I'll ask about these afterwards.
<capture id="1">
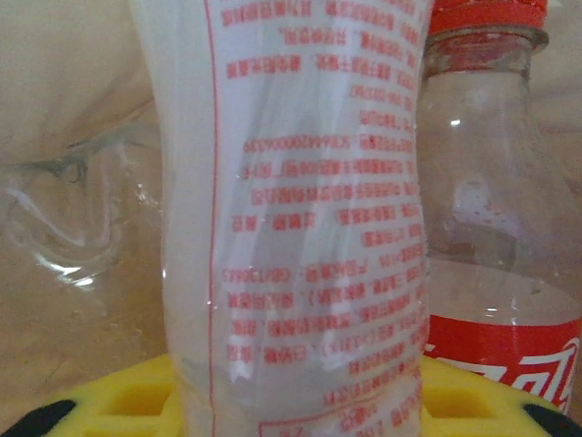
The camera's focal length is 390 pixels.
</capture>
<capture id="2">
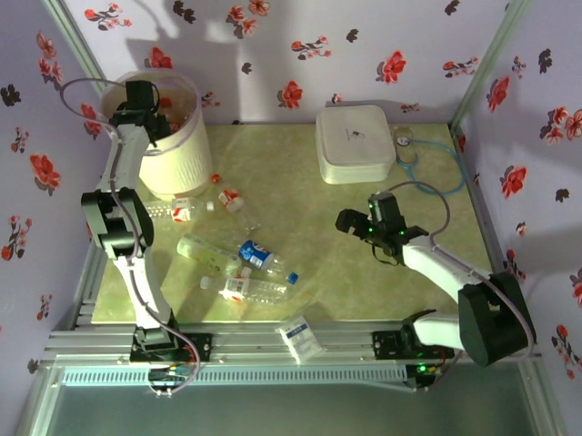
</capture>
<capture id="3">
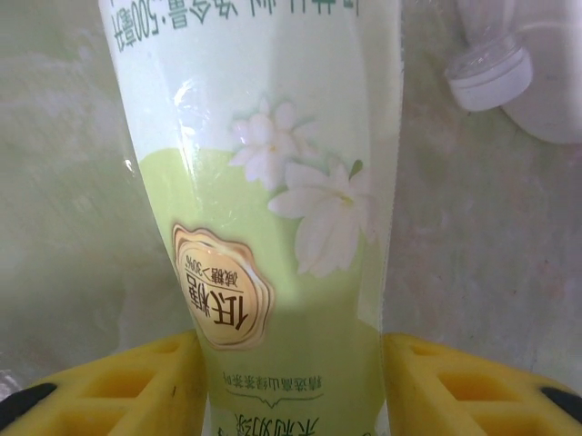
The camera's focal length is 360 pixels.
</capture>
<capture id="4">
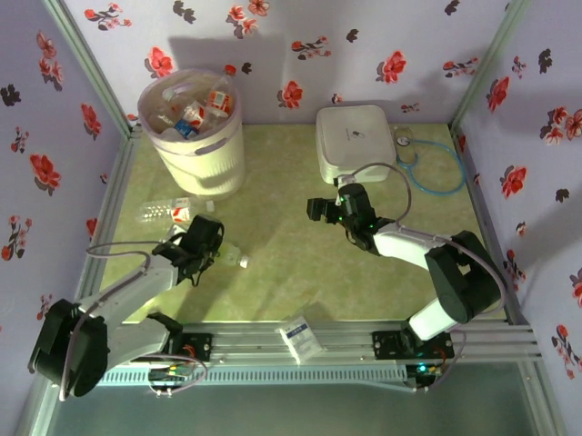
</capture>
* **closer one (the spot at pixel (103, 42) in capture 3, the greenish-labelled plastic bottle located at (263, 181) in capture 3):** greenish-labelled plastic bottle located at (263, 181) in capture 3
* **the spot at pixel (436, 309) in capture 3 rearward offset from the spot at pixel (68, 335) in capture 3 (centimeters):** 8
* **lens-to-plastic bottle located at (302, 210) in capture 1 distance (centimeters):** 6
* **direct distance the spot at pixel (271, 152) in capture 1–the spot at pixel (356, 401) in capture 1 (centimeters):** 4
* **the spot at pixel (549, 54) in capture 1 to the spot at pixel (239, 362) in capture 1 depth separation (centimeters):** 20
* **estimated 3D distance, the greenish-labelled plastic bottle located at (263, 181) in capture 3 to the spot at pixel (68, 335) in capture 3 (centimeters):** 10
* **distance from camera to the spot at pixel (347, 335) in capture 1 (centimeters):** 6
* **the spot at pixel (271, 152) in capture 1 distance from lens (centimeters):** 6
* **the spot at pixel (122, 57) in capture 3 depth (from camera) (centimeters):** 7
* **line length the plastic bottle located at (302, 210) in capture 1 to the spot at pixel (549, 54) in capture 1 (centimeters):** 28
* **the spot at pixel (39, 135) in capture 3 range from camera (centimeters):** 11
